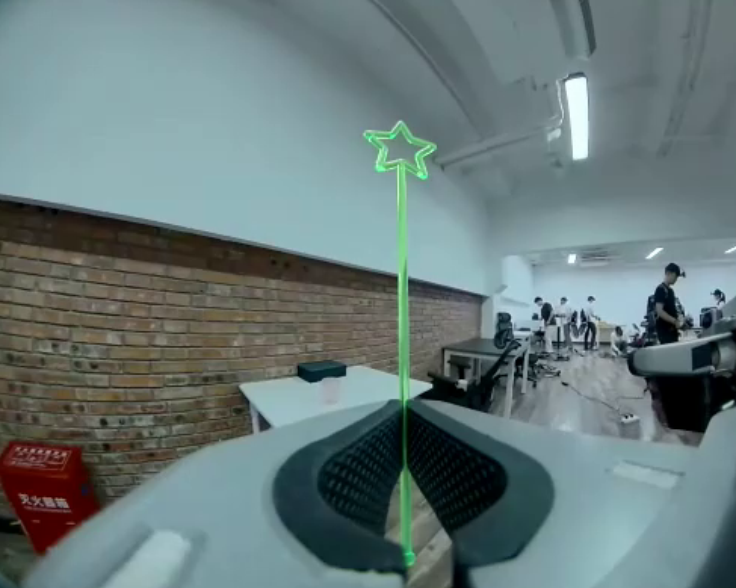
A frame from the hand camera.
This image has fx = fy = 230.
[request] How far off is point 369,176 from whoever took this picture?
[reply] That's 150 cm.
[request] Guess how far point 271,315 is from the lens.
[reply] Approximately 118 cm.
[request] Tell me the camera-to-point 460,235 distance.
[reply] That's 253 cm.
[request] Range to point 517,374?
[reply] I'd say 305 cm.
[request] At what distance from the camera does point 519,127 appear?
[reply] It's about 151 cm away.
